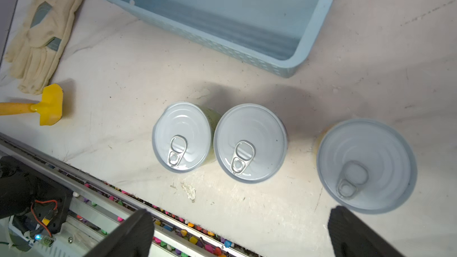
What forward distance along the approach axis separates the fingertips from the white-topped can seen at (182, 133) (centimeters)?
~11.7 cm
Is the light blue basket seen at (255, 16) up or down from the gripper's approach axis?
up
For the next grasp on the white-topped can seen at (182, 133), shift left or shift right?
left
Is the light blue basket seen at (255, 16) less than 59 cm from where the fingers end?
yep
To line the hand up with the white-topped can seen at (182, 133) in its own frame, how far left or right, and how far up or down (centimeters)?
left: 6.5 cm, down: 3.1 cm
